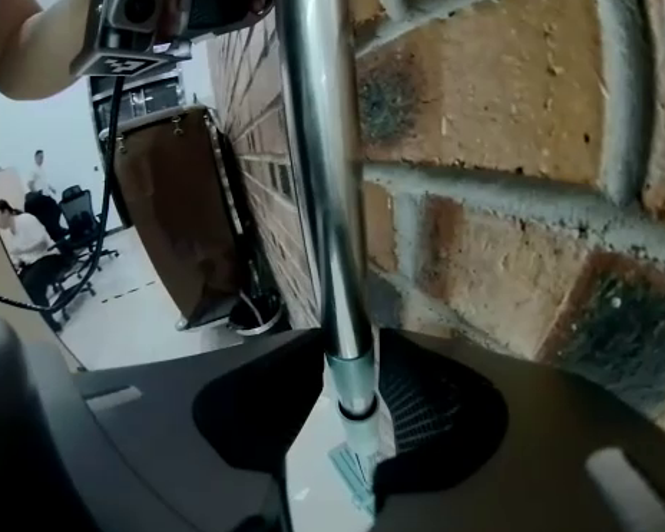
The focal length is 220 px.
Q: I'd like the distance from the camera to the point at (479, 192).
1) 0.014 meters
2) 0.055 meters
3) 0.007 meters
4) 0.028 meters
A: 2)
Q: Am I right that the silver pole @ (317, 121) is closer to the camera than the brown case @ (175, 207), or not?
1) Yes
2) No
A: 1)
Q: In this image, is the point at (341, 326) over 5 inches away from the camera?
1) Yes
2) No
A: 2)
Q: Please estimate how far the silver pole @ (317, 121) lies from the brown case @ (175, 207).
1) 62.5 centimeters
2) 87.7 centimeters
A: 2)
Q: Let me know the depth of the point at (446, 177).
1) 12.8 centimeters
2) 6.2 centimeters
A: 2)
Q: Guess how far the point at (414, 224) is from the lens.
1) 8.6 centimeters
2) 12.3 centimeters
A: 1)
